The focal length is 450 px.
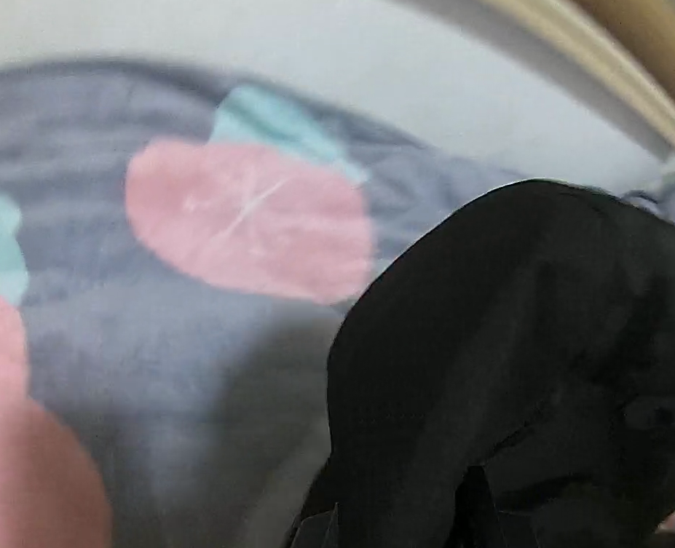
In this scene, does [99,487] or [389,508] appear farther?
[99,487]

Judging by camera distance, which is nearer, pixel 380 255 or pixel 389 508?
pixel 389 508

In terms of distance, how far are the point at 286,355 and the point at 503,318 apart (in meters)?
0.136

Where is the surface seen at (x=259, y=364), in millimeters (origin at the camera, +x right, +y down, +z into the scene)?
(-38, 42, 208)

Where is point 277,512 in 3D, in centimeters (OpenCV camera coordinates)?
(-2.7, 9.4, 16.2)

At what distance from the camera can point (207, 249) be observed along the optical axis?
0.247m

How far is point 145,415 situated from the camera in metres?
0.169

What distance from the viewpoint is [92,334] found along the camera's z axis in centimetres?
18.3

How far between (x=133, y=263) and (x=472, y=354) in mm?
186

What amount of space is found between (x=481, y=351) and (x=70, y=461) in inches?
6.07

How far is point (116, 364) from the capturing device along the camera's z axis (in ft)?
0.587

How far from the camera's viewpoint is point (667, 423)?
6.08 inches

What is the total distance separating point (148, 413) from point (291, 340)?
82 millimetres

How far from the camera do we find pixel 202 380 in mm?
190

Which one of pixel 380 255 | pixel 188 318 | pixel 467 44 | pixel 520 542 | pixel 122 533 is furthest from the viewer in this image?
pixel 467 44

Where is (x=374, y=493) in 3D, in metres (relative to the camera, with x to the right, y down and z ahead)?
(0.007, 0.047, 0.088)

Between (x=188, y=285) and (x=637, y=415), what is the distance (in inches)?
8.81

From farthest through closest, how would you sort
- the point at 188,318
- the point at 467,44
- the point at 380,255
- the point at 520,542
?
the point at 467,44
the point at 380,255
the point at 188,318
the point at 520,542

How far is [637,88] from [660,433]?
0.538 metres

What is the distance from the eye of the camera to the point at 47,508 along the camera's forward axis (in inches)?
4.88

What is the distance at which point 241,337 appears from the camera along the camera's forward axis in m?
0.215

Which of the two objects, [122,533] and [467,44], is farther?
[467,44]

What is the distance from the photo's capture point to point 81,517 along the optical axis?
129 mm
